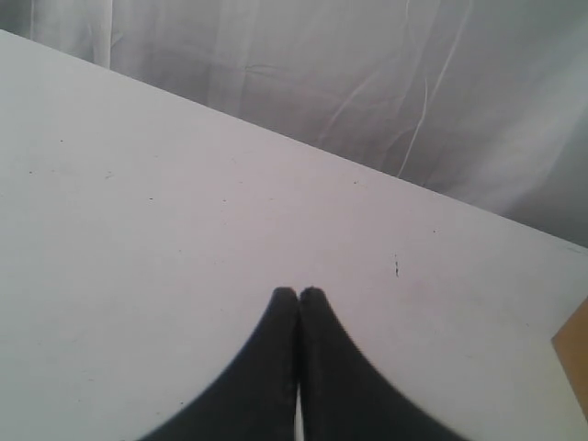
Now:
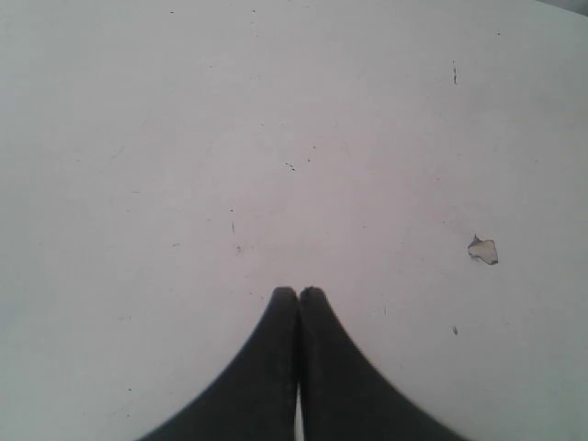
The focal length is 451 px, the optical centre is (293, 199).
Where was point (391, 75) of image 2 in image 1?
[341, 266]
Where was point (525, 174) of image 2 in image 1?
[459, 370]
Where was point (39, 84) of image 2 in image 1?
[15, 263]
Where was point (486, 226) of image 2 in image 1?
hidden
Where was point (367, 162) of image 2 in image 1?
hidden
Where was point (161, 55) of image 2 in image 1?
[135, 238]
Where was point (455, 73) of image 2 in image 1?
[396, 267]
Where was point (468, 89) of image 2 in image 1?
[407, 282]
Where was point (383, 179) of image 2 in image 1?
hidden
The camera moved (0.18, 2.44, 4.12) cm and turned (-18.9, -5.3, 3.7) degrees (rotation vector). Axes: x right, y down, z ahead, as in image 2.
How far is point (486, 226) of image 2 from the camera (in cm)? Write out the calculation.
Same point in image 1: hidden, so can't triangulate
Estimated depth: about 32.3 cm
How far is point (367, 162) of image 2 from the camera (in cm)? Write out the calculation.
Same point in image 1: hidden, so can't triangulate
Estimated depth: about 34.3 cm
